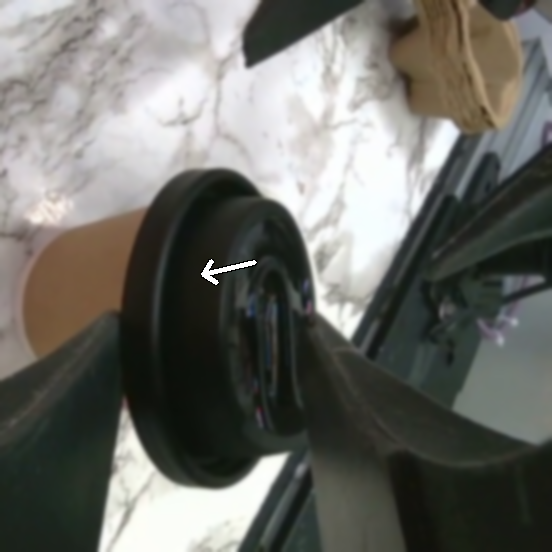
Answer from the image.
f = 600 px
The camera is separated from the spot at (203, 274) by 6 inches.
